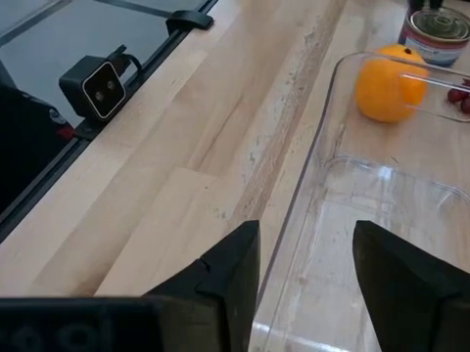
Query: If the robot shifts sideways to the camera's right, does it go toward or away from the can seen at (437,33)?
A. away from
B. toward
Result: B
Query: With pixel x growing to the right, is the gripper's x-coordinate larger or smaller than the can seen at (437,33)'s in the camera image?
A. larger
B. smaller
Result: B
Query: If an object sitting exactly at the photo's centre swapped places with the orange seen at (387,91), which way would the orange seen at (387,91) move, left or right?
A. left
B. right
Result: A
Query: If you pan a magnifier upward starting at the photo's bottom edge, which of the can seen at (437,33) or the orange seen at (387,91) does it pass over first?
A. the can
B. the orange
Result: B
